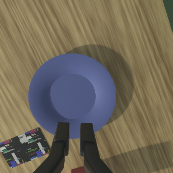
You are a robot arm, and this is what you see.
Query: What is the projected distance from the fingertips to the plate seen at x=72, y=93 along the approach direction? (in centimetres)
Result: 12.2
